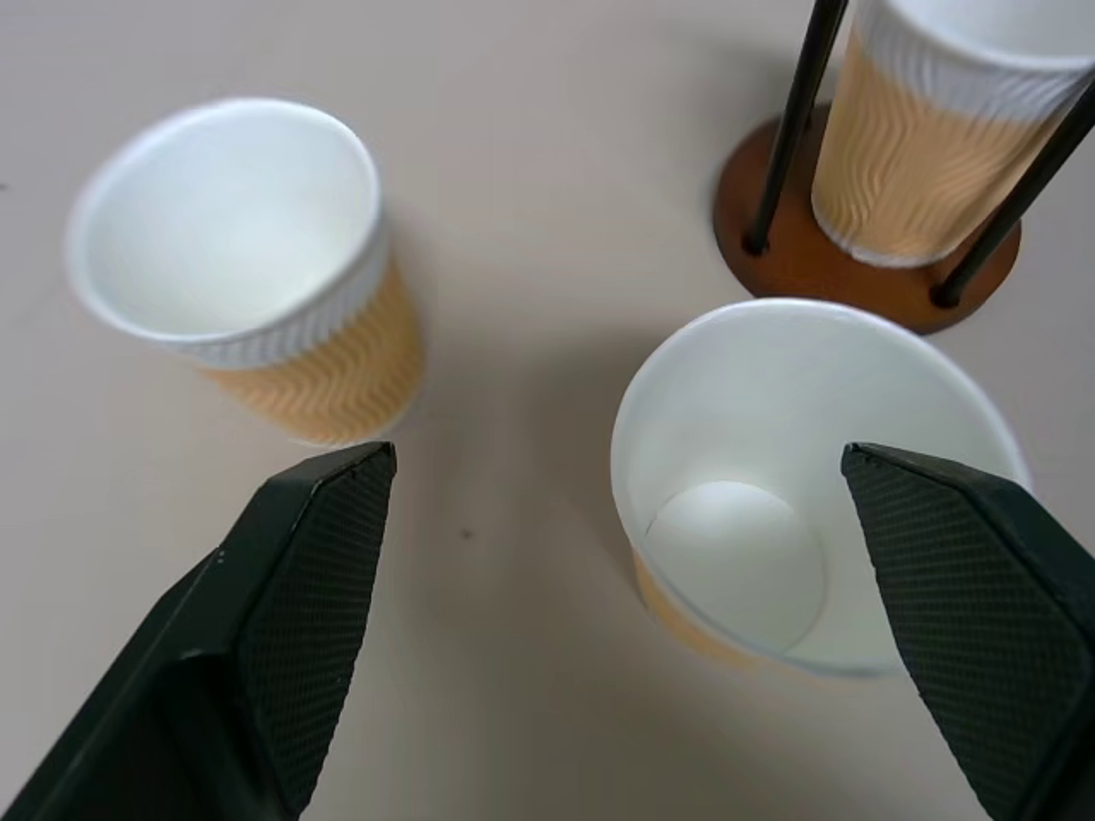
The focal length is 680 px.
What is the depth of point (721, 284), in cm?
24.3
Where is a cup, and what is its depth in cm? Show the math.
Pixel: (230, 235)
Opposite edges: (202, 370), (348, 129)
Size in pixels = sqrt((348 - 202)**2 + (370 - 129)**2) = 282 px
Real size ~ 7.5 cm
Depth = focal length * real size / size in pixels = 680 * 7.5 / 282 = 18.1 cm
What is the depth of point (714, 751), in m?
0.179
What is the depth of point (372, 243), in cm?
16.7
